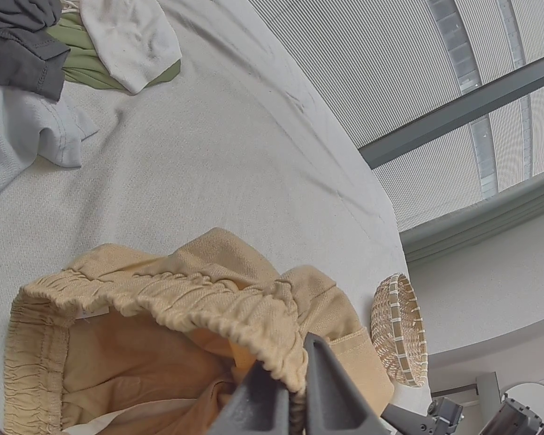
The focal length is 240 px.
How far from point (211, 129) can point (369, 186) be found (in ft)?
2.917

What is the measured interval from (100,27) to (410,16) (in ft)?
4.072

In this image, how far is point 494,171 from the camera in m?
1.207

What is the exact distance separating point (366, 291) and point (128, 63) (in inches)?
24.13

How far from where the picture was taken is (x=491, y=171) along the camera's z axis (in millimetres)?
1214

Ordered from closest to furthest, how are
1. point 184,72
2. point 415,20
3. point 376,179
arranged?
1. point 184,72
2. point 415,20
3. point 376,179

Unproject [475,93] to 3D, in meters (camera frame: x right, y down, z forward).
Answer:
(1.121, -0.691, 0.982)

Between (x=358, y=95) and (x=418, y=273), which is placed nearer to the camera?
(x=358, y=95)

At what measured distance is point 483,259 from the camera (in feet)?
4.746

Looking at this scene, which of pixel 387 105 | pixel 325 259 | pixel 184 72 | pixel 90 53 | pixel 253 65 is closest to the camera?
pixel 90 53

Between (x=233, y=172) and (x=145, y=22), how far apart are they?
0.238 m

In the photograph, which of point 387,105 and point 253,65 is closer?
point 253,65

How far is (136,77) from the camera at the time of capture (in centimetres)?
23.9

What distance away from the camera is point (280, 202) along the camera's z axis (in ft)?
1.306

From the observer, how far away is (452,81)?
0.984 meters

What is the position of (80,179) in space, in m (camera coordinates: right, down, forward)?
(-0.160, -0.030, 0.172)

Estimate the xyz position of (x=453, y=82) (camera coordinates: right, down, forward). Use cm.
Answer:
(96.3, -72.6, 98.4)

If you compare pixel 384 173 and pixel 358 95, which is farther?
pixel 384 173

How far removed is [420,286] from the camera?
5.570 ft

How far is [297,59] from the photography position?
40.49 inches

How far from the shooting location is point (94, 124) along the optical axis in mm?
190

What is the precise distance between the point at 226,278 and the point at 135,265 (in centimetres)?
6.2

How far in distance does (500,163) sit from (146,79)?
187.5 centimetres
